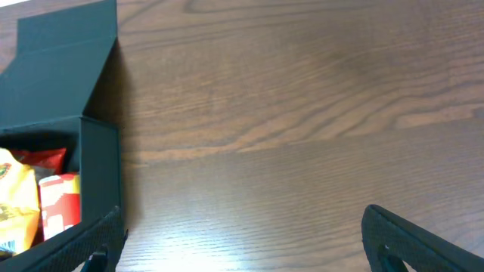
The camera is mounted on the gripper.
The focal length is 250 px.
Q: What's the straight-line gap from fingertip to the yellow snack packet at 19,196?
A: Looks like 381 millimeters.
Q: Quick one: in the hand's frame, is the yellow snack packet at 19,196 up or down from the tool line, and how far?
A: Move 141 millimeters down.
